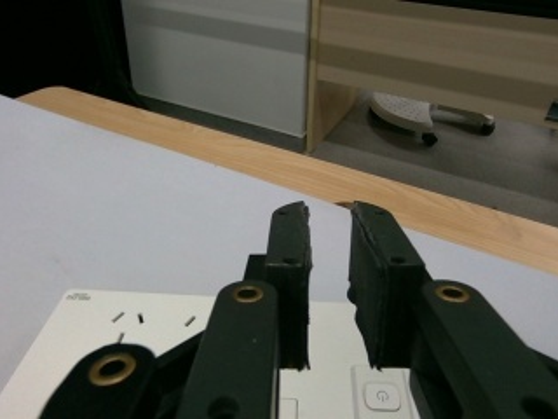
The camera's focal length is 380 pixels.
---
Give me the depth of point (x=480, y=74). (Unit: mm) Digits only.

1172

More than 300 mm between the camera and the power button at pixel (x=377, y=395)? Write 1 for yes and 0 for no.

0

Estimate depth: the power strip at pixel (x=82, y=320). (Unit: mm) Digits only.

230

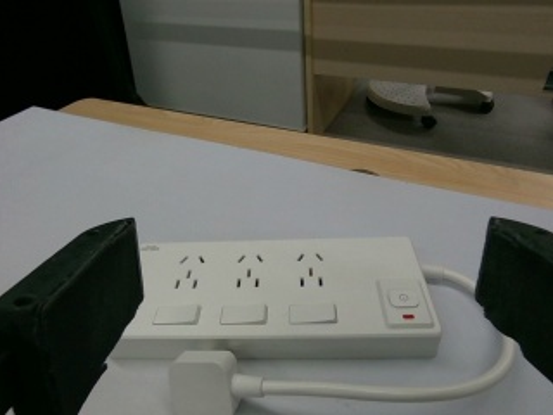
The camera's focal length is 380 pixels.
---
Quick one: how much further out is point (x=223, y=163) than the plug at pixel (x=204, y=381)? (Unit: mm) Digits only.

233

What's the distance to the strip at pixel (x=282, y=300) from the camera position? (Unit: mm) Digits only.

248

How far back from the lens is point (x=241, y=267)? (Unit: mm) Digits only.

273

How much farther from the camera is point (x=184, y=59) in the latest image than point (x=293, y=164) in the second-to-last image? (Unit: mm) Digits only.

1217

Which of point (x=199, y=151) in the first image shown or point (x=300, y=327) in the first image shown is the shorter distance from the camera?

point (x=300, y=327) in the first image shown

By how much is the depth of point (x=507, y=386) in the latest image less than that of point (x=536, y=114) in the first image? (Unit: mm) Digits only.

934

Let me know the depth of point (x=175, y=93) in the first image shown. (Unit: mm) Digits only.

1752

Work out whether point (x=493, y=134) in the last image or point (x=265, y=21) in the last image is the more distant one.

point (x=493, y=134) in the last image

